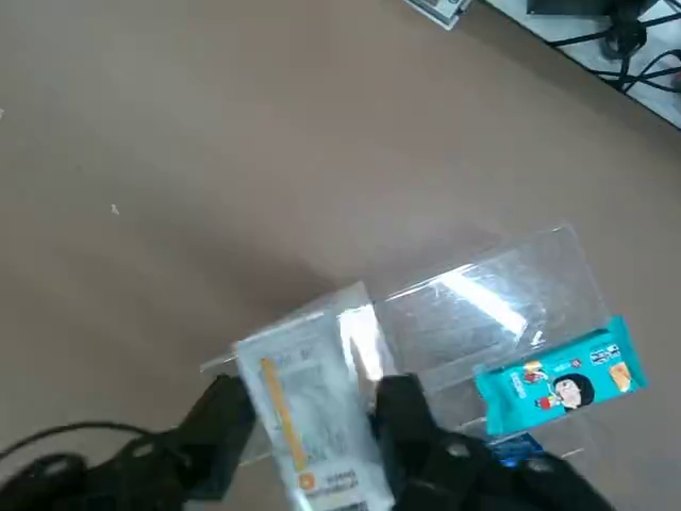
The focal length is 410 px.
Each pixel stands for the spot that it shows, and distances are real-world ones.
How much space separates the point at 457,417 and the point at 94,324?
404mm

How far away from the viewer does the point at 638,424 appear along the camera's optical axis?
0.429 meters

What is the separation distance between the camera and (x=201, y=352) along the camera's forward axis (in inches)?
17.76

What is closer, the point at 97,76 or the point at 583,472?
the point at 583,472

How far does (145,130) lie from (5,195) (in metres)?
0.177

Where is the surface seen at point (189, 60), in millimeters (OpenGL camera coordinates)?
(-171, 222, -455)

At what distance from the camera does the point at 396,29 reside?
0.445 metres

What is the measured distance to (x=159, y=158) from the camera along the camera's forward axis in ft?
1.494

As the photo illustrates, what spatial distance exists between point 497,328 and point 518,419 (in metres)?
0.082

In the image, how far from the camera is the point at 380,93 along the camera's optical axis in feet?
1.459

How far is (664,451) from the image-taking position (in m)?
0.428

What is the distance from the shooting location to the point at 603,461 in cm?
43.1

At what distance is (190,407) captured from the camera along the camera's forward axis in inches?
17.76

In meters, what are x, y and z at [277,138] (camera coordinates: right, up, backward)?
(-0.073, 0.132, -0.449)

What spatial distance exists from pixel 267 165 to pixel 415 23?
0.222 metres

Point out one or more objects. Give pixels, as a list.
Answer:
- cookies (308, 426)
